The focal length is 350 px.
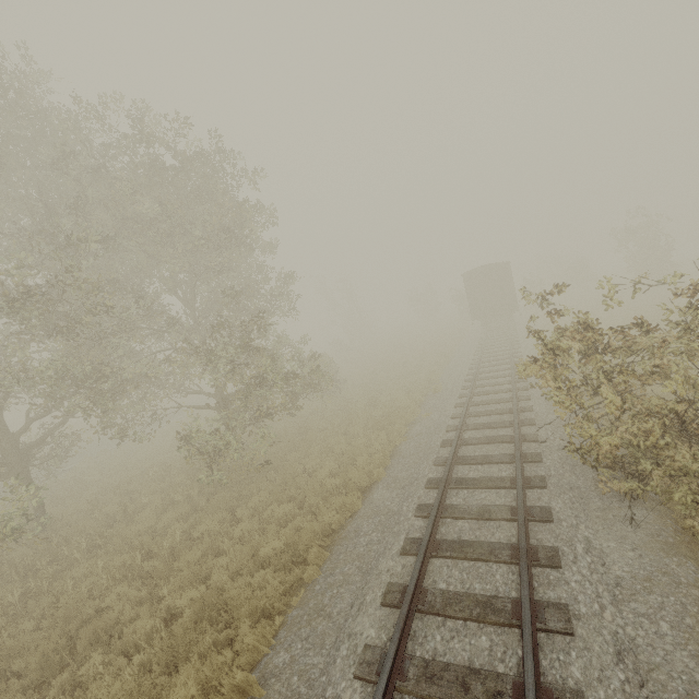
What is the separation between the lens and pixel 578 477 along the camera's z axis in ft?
23.8

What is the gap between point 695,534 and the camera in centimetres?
493

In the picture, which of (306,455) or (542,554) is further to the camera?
(306,455)

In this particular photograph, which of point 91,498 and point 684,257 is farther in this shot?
point 684,257

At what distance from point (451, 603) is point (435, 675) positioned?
990 millimetres

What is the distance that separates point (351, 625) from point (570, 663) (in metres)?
2.79

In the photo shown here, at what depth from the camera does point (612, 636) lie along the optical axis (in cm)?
412

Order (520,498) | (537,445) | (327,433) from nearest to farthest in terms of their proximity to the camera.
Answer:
(520,498) < (537,445) < (327,433)

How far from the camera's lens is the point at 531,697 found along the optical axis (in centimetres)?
349

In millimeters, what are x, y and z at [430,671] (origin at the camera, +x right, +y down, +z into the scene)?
(962, 3803, 4133)

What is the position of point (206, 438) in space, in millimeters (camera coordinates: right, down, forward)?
(-4139, 2585, 10148)

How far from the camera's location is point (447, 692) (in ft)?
12.7

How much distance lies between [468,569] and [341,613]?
211 centimetres

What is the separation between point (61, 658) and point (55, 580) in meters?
3.18

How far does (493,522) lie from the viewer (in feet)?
20.9

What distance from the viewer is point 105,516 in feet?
39.4

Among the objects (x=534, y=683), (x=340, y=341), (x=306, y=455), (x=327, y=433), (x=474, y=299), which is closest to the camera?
(x=534, y=683)

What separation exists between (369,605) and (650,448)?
18.1ft

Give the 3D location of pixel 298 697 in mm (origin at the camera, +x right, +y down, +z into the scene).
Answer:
(-643, 4405, 4426)

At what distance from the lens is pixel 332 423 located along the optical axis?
14742 mm

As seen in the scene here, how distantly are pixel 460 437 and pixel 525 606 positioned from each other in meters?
5.70

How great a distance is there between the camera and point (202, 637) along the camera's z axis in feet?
20.1

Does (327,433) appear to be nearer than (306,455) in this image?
No
